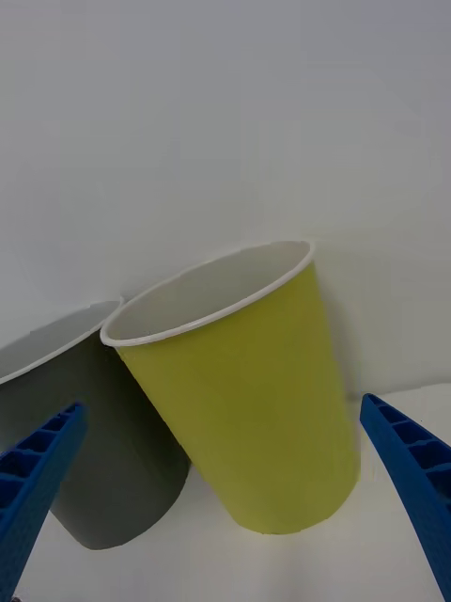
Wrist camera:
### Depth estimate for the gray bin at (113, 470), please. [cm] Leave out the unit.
37.2

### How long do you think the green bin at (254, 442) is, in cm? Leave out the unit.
28.2

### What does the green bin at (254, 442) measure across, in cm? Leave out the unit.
16.6

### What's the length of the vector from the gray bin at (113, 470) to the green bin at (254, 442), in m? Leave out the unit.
0.168

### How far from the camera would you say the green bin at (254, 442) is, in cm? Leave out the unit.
29.5

